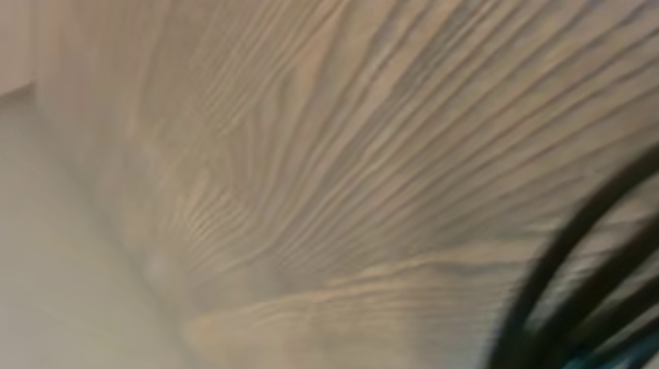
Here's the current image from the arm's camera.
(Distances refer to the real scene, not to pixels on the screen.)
Operator: need distance the spot at column 349, row 282 to the spot at column 468, row 245
Answer in a sentence.
Robot: It comes to 13.2 cm.
Operator: Could you estimate how much farther the spot at column 71, row 63 is from the camera than the spot at column 658, row 82? Answer in a sentence.
Robot: I'd say 49.4 cm.
Operator: Tell me the distance from the viewpoint to the spot at column 319, row 98. Tell me briefly.
Robot: Around 33.1 cm.
